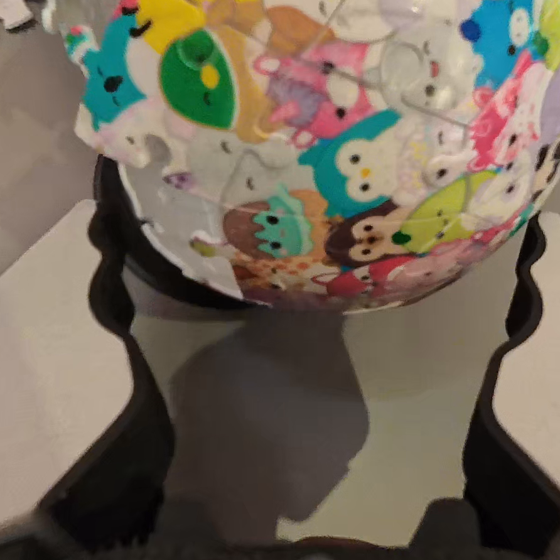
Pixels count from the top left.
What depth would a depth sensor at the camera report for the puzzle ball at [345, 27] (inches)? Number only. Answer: 2.6
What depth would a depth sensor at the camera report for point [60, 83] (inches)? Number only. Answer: 7.4
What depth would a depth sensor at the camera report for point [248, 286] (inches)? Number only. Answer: 4.0
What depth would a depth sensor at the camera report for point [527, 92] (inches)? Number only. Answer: 2.9
